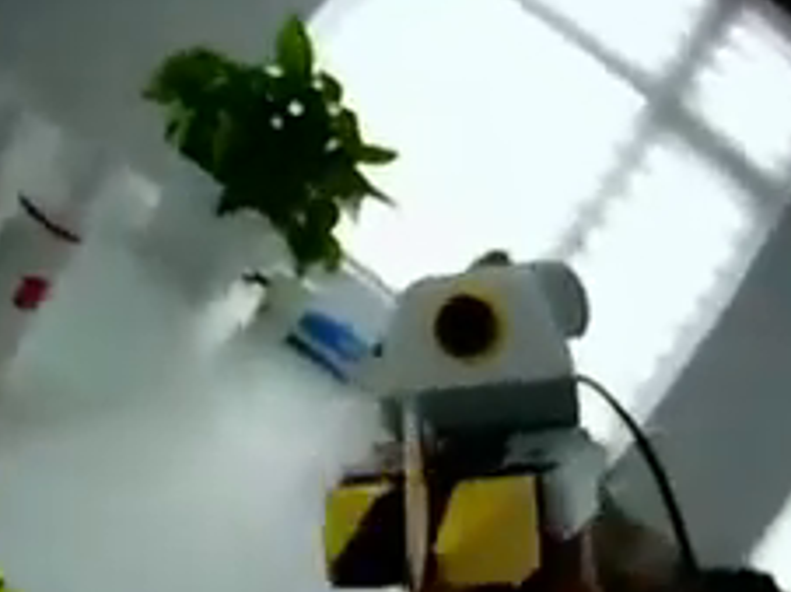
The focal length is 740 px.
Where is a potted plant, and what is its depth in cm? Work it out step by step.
Position in the image: (278, 155)
Opposite edges: (247, 64), (321, 268)
Span in the image = √((321 - 247)² + (268 - 64)²) = 217 px
True span ≈ 31.7 cm
Distance = focal length × true span / span in the image = 740 × 31.7 / 217 = 108.1 cm
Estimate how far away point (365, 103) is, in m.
2.553
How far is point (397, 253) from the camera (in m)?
2.529
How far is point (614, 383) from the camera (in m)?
2.481
